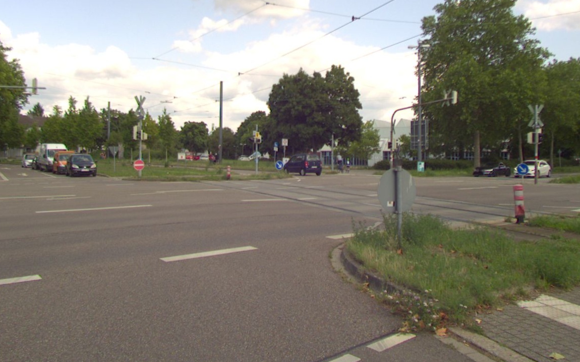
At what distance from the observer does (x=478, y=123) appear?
51218 millimetres

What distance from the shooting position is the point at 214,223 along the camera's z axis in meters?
10.4

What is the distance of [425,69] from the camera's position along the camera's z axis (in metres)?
56.0

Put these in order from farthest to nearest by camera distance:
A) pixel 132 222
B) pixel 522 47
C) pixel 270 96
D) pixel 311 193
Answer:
1. pixel 270 96
2. pixel 522 47
3. pixel 311 193
4. pixel 132 222

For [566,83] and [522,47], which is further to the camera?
[566,83]

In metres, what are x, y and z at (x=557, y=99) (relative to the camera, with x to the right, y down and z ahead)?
(29.83, -8.90, 57.67)

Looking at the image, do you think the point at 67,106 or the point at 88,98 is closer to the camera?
the point at 88,98

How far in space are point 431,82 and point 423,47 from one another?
797 centimetres

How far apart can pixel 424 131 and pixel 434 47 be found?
10946mm

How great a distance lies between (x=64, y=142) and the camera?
51.9 metres

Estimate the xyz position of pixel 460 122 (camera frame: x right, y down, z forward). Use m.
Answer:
(19.59, -6.68, 58.85)

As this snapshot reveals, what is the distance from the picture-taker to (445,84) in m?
48.3

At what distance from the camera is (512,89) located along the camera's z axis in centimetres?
5105

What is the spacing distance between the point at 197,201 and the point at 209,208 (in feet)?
7.19

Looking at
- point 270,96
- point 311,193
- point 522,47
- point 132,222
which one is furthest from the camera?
point 270,96

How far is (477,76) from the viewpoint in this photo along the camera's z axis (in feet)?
156

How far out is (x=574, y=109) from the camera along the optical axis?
5936 cm

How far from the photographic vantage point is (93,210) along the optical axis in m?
12.8

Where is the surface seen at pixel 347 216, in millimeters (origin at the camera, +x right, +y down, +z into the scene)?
(1352, 809, 12197)

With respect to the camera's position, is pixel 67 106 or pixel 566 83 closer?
pixel 67 106

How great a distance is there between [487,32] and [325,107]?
19921 mm

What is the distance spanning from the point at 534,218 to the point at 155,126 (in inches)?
2099

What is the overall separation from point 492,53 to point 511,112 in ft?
19.9
